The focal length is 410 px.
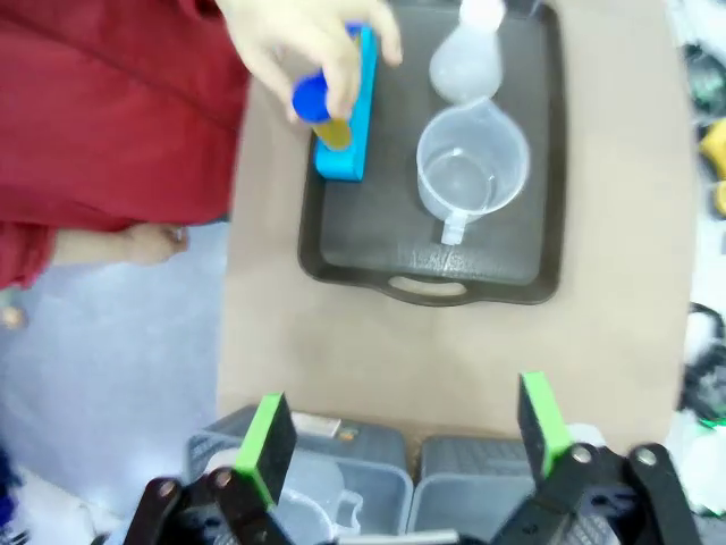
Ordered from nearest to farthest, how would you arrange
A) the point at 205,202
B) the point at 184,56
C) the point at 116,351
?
the point at 184,56 < the point at 205,202 < the point at 116,351

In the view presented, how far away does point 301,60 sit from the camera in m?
0.463

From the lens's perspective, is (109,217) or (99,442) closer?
(109,217)

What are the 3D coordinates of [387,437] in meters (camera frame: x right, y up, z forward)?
(0.023, -0.171, 0.422)

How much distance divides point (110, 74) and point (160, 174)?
0.497 feet

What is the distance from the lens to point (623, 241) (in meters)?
0.430

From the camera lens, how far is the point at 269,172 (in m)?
0.470

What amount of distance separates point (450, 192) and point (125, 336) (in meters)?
1.563

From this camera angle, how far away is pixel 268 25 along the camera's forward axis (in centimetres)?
26.6

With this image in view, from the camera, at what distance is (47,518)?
1.620 m

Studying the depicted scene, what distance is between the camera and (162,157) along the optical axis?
1.440 feet

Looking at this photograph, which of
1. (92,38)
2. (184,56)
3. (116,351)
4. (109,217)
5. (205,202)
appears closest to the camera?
(92,38)

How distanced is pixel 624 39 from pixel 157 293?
5.391 ft

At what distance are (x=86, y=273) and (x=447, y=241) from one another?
1745mm

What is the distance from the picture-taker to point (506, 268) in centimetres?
44.1

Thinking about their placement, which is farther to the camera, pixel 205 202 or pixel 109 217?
pixel 205 202

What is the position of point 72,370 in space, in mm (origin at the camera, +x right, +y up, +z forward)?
(-1371, -427, 1546)

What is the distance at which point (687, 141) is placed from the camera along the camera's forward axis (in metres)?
0.416

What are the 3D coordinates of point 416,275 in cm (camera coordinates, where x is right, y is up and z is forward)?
(5.6, 0.4, 45.2)

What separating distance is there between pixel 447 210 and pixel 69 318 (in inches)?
73.83

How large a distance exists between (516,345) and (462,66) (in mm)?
310

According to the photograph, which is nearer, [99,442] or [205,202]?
[205,202]

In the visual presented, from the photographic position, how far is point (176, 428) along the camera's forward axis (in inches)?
58.32
